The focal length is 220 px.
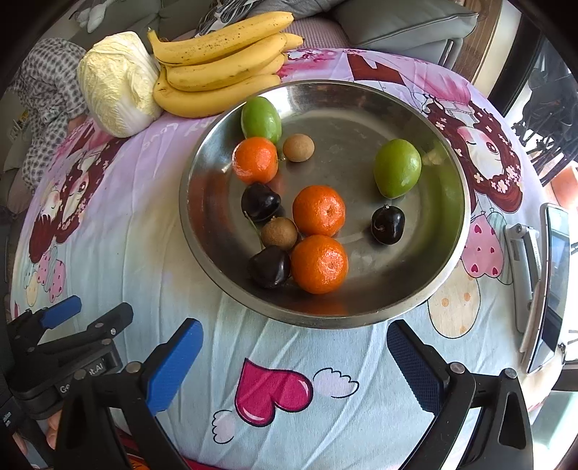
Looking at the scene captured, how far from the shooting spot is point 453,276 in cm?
14.4

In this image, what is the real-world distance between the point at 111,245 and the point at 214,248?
0.147m

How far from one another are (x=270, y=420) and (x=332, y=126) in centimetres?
26.8

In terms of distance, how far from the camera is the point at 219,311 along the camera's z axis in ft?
0.502

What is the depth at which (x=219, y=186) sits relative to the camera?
0.183 metres

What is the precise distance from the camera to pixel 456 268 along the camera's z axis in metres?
0.146

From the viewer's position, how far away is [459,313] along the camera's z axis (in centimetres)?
13.4

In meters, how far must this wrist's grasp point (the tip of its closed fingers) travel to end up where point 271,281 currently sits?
0.025

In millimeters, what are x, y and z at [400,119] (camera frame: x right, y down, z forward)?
(108, -136, 174)

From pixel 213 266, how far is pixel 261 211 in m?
0.054

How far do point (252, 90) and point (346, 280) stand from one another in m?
0.245

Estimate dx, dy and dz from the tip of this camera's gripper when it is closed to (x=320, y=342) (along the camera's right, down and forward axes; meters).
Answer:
(0.017, 0.023, 0.012)

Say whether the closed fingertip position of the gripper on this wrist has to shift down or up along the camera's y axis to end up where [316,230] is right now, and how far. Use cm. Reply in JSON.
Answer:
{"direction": "up", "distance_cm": 5.2}

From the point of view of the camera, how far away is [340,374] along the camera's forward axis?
13.2 centimetres

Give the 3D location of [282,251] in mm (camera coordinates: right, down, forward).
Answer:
(-7, -2, 143)

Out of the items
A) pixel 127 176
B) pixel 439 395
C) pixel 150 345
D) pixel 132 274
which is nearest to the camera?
pixel 439 395

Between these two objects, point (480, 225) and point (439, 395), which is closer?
point (439, 395)

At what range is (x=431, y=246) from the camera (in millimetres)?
147

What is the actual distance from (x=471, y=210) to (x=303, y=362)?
0.200 meters

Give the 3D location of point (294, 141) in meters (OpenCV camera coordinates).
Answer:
(0.001, -0.096, 0.173)

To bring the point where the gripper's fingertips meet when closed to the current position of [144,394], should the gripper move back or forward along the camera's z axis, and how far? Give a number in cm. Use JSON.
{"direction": "back", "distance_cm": 7.9}

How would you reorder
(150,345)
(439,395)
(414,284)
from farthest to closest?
1. (150,345)
2. (414,284)
3. (439,395)

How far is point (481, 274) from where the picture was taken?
0.463 ft

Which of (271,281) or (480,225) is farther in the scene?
(480,225)

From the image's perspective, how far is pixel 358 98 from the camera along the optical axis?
0.607 feet

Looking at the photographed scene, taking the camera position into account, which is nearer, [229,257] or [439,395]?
[439,395]

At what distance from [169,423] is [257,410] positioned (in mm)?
87
